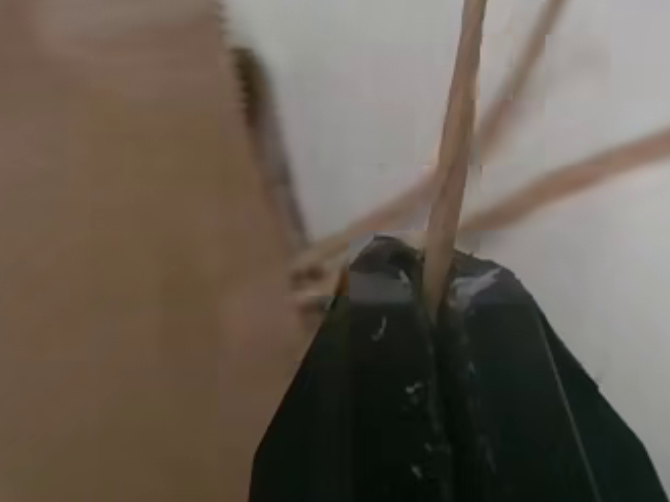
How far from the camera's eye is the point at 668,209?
0.424 feet

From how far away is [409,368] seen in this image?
0.228 ft

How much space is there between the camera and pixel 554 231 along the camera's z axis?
0.134 metres

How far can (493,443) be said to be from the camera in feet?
0.203

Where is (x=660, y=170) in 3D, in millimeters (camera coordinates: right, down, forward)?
(54, -13, 131)

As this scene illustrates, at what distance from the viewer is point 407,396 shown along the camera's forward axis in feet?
0.219

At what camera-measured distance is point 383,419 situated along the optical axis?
6.5cm

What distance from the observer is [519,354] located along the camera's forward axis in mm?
70

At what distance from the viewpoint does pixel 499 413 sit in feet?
0.211

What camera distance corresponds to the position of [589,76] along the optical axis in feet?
0.454
